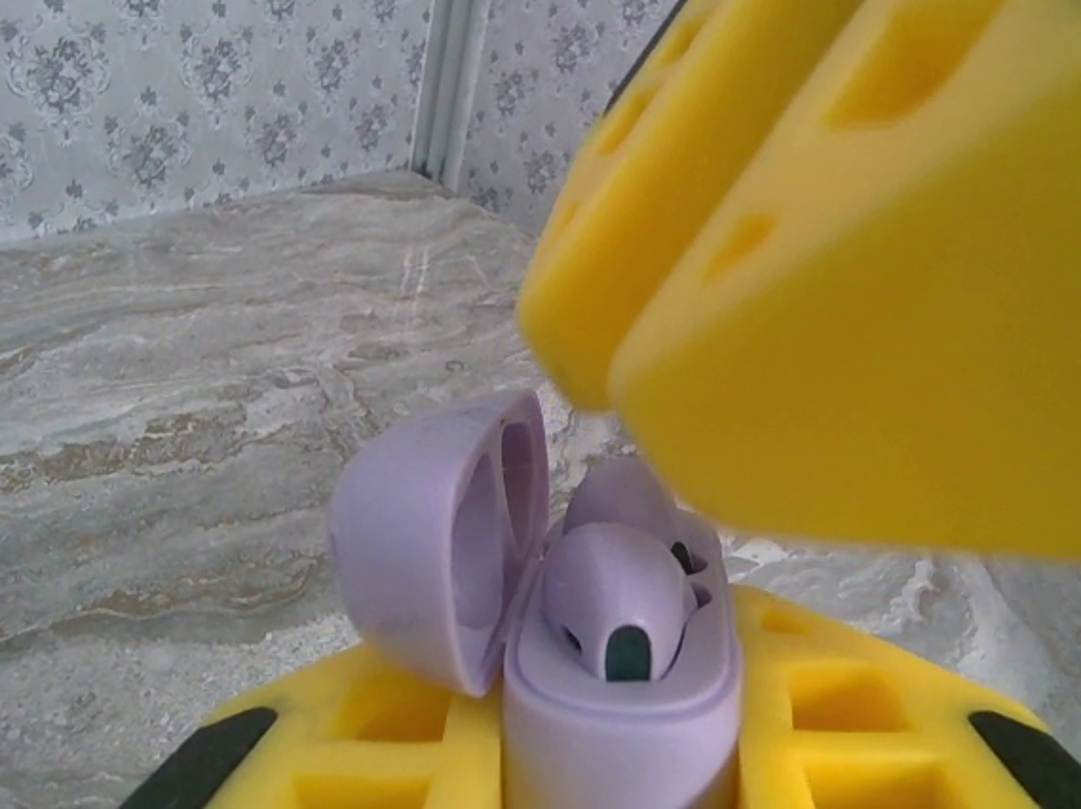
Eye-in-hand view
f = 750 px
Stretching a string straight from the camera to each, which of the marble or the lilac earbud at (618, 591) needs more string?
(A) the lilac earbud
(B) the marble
(B)
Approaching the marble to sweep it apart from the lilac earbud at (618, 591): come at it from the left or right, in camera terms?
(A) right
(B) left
(A)
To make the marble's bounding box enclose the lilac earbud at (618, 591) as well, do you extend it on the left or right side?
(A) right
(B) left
(A)
